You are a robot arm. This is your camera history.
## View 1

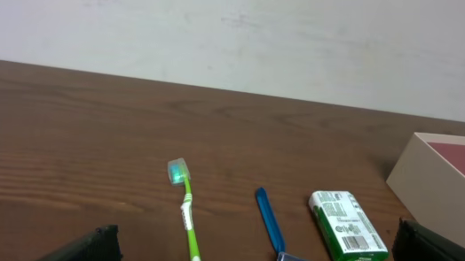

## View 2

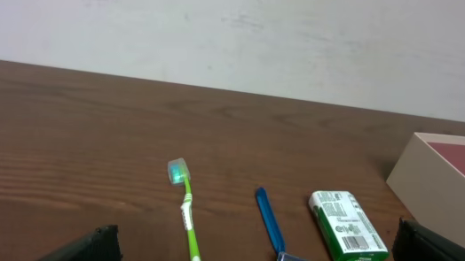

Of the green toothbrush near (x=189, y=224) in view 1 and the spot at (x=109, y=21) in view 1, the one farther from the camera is the spot at (x=109, y=21) in view 1.
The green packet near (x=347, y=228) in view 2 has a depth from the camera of 293 millimeters.
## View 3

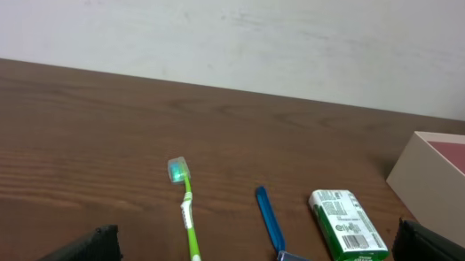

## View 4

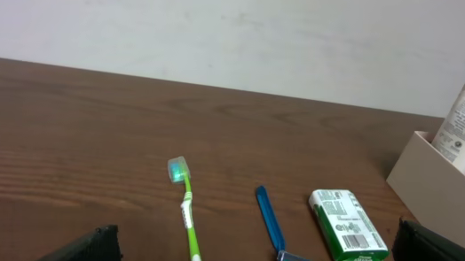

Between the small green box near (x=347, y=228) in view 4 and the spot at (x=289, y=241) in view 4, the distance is 63 millimeters.
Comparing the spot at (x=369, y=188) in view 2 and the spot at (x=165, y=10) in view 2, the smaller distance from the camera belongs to the spot at (x=369, y=188) in view 2.
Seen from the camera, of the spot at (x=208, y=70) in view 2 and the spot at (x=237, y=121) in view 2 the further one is the spot at (x=208, y=70) in view 2.
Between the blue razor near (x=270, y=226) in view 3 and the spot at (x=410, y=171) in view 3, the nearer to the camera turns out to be the blue razor near (x=270, y=226) in view 3.
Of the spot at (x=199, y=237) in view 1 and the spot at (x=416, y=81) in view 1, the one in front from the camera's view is the spot at (x=199, y=237) in view 1.
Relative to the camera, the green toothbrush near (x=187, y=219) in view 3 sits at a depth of 296 millimeters.
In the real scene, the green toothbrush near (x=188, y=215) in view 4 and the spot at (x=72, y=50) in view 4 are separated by 432 millimeters, point to point.
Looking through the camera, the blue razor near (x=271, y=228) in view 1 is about 305 millimeters away.
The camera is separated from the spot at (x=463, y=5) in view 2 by 547 millimeters.
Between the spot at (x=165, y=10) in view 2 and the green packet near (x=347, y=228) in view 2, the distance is 462 millimeters.
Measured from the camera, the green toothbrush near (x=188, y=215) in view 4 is 299 millimeters away.
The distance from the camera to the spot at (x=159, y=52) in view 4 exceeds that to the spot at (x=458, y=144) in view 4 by 246 millimeters.
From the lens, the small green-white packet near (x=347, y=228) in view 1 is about 293 millimeters away.
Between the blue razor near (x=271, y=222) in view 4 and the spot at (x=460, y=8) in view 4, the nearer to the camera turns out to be the blue razor near (x=271, y=222) in view 4.
